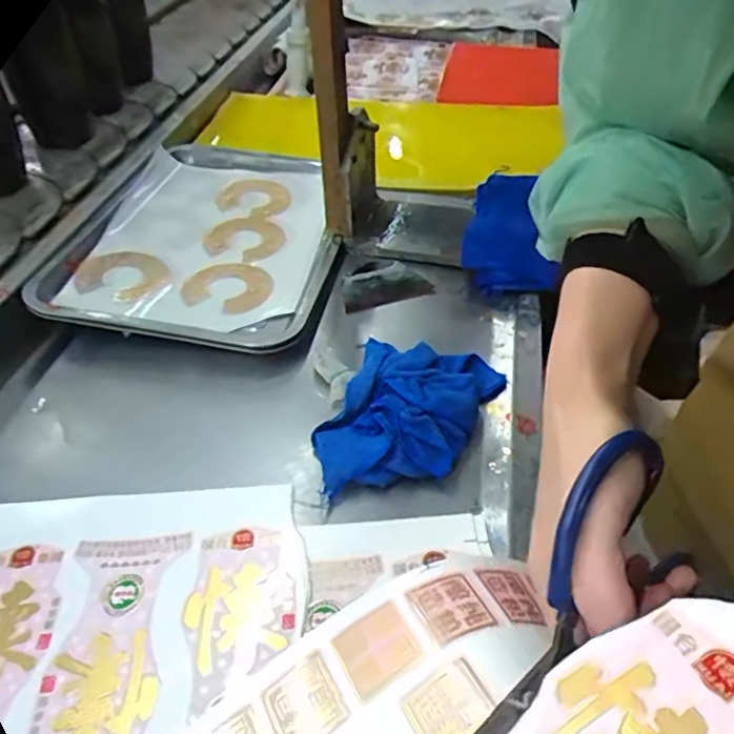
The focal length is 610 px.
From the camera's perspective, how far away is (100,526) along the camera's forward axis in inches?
16.15

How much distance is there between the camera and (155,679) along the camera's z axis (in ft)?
1.114

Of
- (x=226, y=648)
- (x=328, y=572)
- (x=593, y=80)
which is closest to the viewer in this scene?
(x=593, y=80)

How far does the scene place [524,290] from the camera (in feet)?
1.903

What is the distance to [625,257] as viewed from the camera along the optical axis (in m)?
0.304

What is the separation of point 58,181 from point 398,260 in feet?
1.336

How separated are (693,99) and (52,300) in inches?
19.81

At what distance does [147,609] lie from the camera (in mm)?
368

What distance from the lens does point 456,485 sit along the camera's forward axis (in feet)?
1.416

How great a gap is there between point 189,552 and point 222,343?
0.603 ft

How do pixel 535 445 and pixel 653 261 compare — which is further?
pixel 535 445

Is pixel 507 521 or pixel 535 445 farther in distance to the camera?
pixel 535 445

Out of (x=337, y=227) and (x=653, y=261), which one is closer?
(x=653, y=261)

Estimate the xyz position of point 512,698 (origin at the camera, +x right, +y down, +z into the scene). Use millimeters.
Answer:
(59, 133, 244)

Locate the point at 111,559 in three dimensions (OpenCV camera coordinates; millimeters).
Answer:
(-163, 124, 389)

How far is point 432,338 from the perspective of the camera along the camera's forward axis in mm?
550

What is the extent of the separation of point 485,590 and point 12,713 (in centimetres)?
26.4

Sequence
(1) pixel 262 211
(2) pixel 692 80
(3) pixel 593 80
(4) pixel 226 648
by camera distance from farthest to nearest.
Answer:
(1) pixel 262 211 > (4) pixel 226 648 > (3) pixel 593 80 > (2) pixel 692 80

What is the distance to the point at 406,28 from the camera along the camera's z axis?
129.3 cm

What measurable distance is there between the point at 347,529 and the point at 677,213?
27.1 cm

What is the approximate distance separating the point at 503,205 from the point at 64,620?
0.515 meters

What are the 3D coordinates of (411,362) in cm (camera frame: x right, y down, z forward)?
(3.6, -0.4, 48.6)

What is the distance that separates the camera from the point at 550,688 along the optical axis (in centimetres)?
24.2
